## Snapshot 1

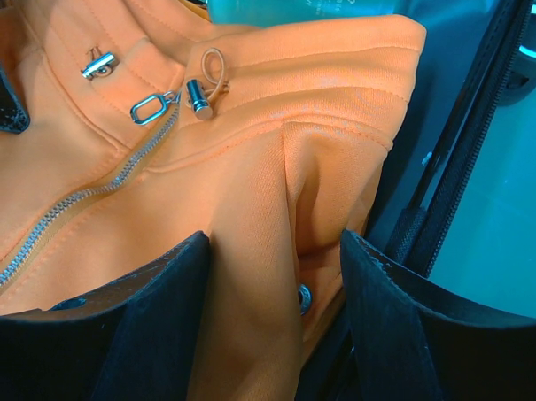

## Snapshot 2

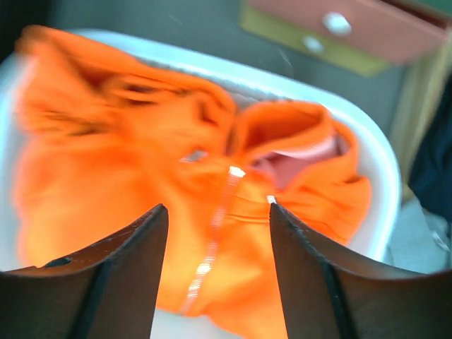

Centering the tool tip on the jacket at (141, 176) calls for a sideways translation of 79 mm to the left.
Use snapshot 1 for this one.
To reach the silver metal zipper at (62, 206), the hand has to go left.
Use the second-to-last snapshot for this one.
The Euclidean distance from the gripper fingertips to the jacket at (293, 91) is 65 mm.
